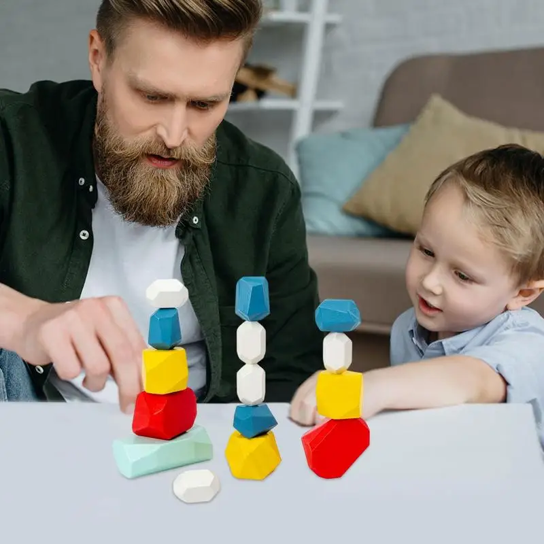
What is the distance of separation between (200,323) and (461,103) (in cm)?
167

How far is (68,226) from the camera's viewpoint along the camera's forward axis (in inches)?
54.5

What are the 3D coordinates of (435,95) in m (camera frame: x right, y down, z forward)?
(0.57, -0.62, 2.71)

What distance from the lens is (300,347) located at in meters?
1.51

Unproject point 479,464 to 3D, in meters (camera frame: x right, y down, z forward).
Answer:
(0.18, 0.17, 0.68)

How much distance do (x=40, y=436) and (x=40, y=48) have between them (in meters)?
3.83

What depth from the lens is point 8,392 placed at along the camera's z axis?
1181 millimetres

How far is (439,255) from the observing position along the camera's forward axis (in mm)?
1229

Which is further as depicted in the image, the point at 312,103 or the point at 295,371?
the point at 312,103

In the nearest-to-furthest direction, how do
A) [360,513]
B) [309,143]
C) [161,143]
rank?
[360,513] < [161,143] < [309,143]

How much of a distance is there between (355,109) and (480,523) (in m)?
3.06

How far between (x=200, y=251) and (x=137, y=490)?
85cm

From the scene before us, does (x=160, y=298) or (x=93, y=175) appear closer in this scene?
(x=160, y=298)

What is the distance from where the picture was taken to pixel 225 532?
0.55 metres

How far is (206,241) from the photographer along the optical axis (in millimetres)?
1458

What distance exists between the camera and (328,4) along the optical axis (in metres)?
3.48

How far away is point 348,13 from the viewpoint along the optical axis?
3418mm

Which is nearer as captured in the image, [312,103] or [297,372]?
[297,372]

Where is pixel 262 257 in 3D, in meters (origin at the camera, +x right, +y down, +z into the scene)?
(-0.02, -0.03, 1.49)

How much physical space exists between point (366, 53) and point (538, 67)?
954mm

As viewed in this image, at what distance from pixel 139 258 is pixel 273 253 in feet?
0.87

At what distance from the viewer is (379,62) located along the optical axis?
3357 mm

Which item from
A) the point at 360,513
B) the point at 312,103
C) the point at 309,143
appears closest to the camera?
the point at 360,513
